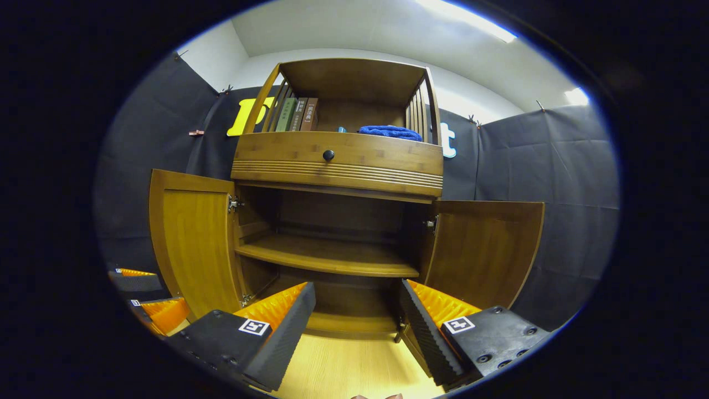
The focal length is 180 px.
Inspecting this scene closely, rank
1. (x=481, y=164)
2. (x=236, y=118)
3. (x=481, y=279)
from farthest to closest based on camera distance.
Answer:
(x=481, y=164)
(x=236, y=118)
(x=481, y=279)

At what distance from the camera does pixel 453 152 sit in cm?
103.6

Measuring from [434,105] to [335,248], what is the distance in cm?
64.2

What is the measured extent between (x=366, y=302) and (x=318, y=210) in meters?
0.52

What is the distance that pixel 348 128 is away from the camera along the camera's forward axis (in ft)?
2.61

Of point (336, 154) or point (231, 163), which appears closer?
point (336, 154)

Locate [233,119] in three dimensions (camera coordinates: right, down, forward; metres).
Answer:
(-0.747, -0.578, 0.772)

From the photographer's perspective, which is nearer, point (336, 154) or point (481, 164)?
point (336, 154)

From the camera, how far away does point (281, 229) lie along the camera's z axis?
76.8cm

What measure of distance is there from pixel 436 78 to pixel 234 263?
6.459 feet

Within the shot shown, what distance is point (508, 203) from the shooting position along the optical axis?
190 millimetres

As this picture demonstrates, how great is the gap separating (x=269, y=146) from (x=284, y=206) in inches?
17.08

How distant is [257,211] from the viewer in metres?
0.56

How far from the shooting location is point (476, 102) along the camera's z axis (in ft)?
3.73

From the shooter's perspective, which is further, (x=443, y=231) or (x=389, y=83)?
(x=389, y=83)

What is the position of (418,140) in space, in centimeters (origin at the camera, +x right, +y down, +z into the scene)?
(18.2, -21.0, 46.7)

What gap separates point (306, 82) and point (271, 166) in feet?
1.80

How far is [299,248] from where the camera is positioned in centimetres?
55.9

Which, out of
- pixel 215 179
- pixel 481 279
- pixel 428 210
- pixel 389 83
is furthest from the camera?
pixel 389 83

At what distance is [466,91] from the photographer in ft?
3.75

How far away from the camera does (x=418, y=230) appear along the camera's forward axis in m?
0.52

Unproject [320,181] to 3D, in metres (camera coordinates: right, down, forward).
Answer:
(-0.081, -0.057, 0.391)

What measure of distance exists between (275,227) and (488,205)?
0.76 metres
